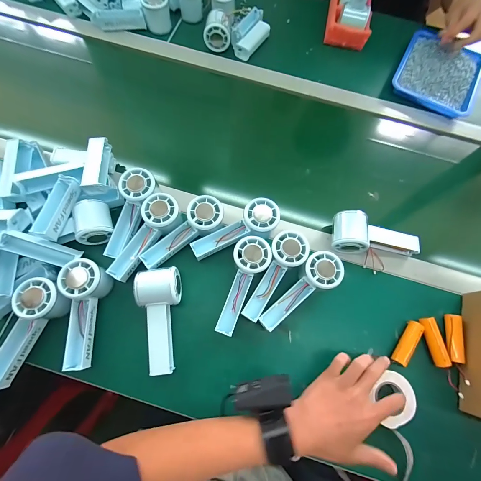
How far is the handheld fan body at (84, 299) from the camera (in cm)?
38.3
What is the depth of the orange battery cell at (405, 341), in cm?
39.4
